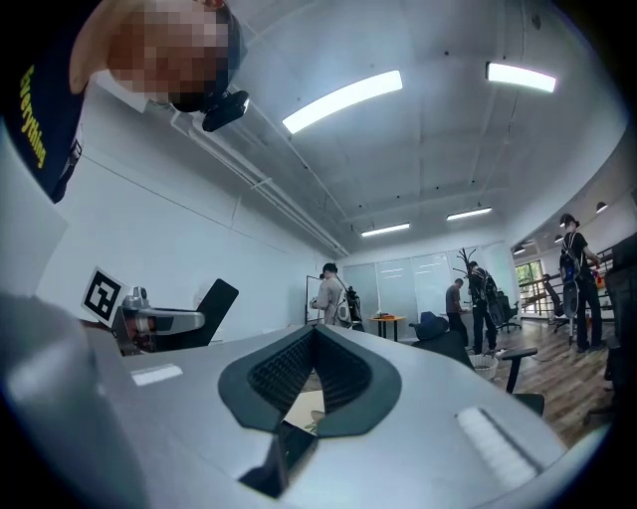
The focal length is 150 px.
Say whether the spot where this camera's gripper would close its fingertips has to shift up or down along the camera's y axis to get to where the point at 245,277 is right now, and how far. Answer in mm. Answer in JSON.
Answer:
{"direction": "down", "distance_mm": 328}

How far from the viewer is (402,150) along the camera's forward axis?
2.348 m

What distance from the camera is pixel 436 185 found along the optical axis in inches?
120.96

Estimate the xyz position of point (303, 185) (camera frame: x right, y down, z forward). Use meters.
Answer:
(-0.296, -1.317, 2.812)

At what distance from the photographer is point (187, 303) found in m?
1.314

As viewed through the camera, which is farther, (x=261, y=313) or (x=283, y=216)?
(x=283, y=216)

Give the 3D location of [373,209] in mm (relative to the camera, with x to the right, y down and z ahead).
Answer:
(1559, -1204, 3991)

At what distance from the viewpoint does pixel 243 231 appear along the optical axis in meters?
2.185

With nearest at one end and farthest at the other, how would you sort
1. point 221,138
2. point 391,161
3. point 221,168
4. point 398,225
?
point 221,138
point 221,168
point 391,161
point 398,225

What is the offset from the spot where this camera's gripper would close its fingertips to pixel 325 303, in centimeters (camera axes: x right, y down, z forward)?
(10.0, 56.3, 162.8)

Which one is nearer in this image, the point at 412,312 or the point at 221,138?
the point at 221,138

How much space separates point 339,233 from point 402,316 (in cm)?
321.6

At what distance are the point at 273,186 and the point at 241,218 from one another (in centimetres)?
71.0

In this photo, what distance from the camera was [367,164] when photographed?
2.756 meters

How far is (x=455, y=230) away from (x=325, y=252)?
13.574 ft

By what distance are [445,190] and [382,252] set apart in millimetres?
2562

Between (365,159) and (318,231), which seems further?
(318,231)

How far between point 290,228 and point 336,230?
6.732 ft

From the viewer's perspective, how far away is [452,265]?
11.400ft

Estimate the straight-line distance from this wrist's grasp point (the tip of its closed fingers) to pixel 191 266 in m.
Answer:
1.972

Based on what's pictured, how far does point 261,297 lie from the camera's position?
7.417ft

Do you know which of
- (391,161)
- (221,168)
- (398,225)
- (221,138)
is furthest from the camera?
(398,225)

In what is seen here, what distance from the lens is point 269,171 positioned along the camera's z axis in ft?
8.713

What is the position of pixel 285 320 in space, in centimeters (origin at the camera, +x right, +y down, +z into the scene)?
(-61.0, 127.1, 261.1)

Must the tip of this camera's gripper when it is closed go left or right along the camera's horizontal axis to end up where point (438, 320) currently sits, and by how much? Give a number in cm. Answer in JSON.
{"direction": "right", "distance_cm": 94.0}

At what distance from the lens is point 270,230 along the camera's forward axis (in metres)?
2.715

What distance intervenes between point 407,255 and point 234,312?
4592mm
